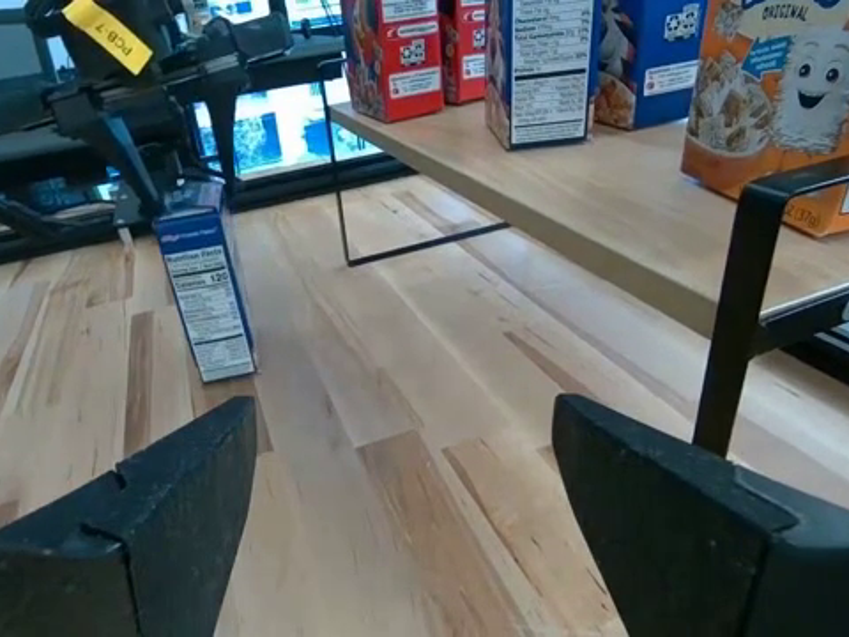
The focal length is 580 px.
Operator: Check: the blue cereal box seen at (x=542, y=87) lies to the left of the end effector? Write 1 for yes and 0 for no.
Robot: 0
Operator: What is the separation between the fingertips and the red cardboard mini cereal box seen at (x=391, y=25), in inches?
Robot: Around 12.5 in, I'd say.
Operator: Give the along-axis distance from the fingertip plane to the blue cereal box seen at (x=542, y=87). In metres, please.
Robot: 0.192 m forward.
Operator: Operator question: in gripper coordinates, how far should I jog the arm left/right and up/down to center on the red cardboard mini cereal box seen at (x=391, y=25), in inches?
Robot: Shift 0.4 in right and 4.0 in up.
